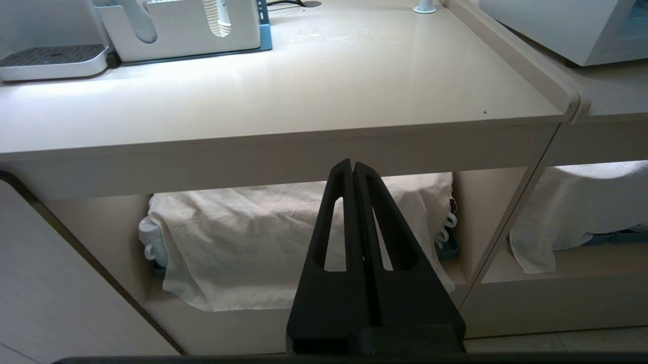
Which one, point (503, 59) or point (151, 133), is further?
point (503, 59)

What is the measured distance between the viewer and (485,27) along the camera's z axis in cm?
65.1

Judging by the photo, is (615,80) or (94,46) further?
(94,46)

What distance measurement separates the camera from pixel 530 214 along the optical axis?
81.7 centimetres

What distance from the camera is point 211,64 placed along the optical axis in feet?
2.02

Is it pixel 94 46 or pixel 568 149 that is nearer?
pixel 568 149

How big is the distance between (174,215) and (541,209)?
2.877 ft

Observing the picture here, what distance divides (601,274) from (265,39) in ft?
3.23

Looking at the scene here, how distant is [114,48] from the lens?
2.029 ft

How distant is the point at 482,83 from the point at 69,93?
2.266 ft

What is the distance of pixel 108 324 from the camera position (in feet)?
2.62

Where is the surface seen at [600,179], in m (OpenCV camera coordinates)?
(0.606, -0.016, 0.718)

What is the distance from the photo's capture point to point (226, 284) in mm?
804

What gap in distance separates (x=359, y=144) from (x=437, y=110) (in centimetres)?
12.4

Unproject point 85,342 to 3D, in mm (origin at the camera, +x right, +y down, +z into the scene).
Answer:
(-637, 416, 866)

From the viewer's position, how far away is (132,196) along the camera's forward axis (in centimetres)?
76.4

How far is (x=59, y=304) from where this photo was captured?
71.4cm

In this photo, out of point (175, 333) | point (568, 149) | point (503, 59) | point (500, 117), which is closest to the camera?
point (500, 117)

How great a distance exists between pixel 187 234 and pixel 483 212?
2.184ft

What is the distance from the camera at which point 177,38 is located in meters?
0.62

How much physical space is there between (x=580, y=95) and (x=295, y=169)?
0.41 m

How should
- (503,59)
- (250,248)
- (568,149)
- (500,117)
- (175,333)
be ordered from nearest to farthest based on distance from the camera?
(500,117), (568,149), (503,59), (250,248), (175,333)

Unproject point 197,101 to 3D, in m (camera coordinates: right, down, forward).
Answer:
(-0.203, -0.135, 0.519)
